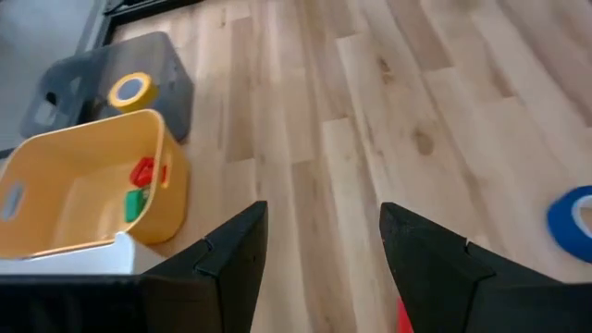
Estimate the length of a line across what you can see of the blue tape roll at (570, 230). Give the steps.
Actual span ≈ 5.3 cm
Opposite edges: (569, 191), (569, 252)
Span in the image = 252 - 191 = 61 px
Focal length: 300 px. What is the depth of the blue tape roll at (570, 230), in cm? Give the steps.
Depth = focal length × actual span / span in the image = 300 × 5.3 / 61 = 26.1 cm
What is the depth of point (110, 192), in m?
0.393
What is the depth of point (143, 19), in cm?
59.4
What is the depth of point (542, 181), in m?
0.291
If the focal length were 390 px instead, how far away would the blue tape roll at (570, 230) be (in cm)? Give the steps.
Depth = focal length × actual span / span in the image = 390 × 5.3 / 61 = 33.9 cm
